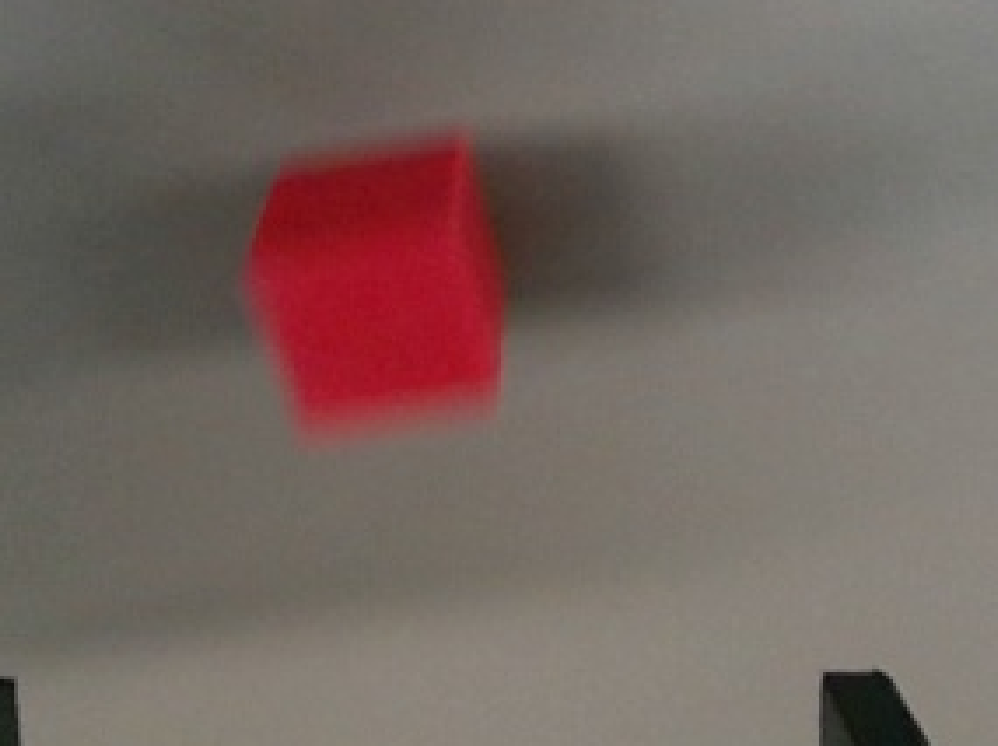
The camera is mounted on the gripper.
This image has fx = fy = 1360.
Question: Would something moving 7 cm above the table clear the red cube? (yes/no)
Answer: yes

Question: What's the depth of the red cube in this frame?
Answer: Around 21.8 cm.

